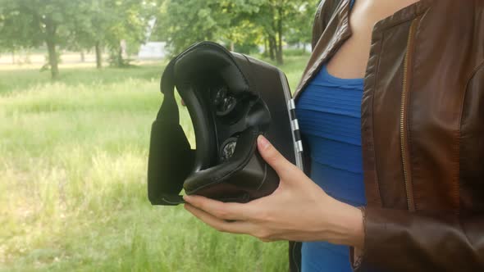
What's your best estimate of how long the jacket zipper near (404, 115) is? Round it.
20 cm

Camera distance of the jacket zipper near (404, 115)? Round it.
69 cm

